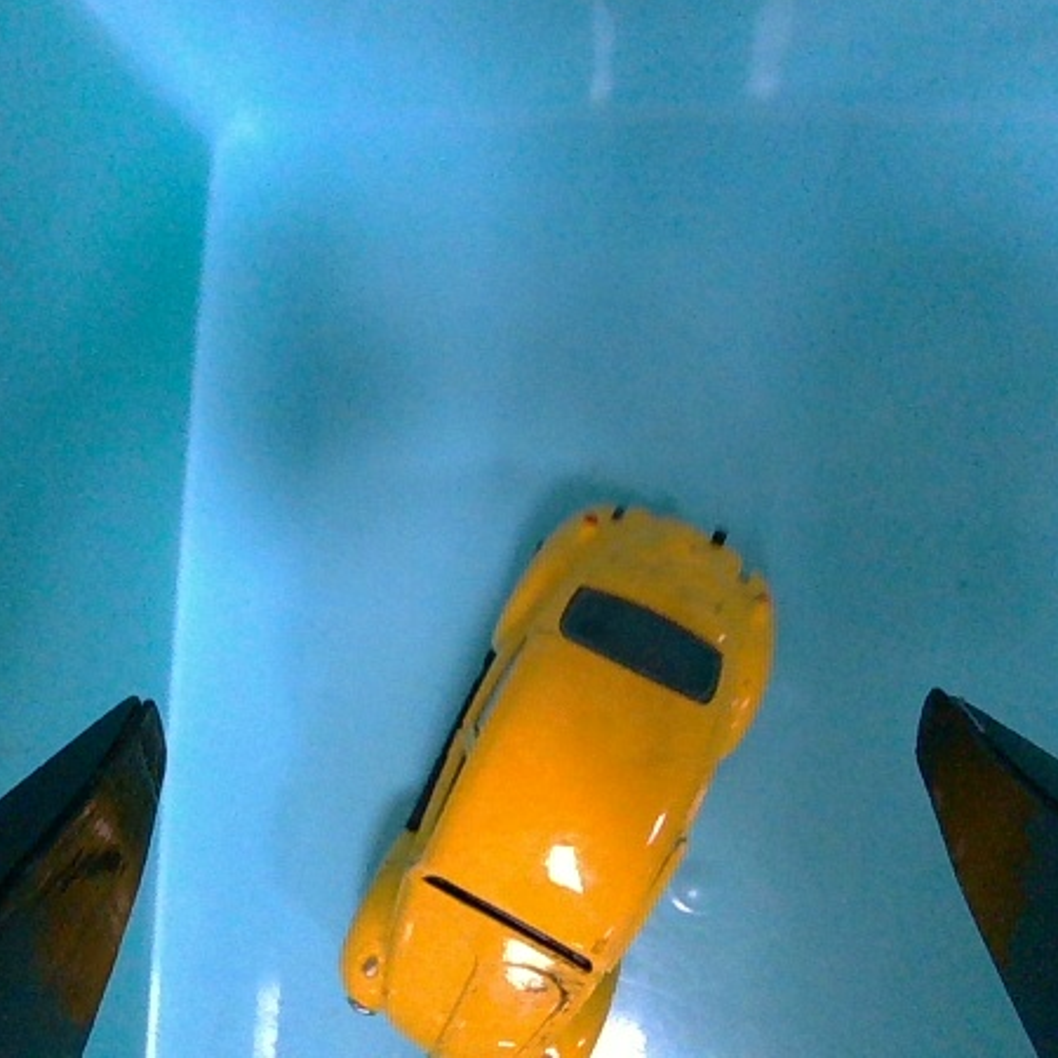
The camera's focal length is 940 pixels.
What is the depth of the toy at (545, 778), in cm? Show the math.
True size ≈ 4.0 cm
Edge pixels: (451, 733), (684, 846)
Size in the image = √((684 − 451)² + (846 − 733)²) = 259 px
Distance = focal length × true size ÷ size in the image = 940 × 4.0 ÷ 259 = 14.5 cm
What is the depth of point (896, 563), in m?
0.172
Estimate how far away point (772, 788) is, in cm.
17.2
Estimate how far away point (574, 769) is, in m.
0.142
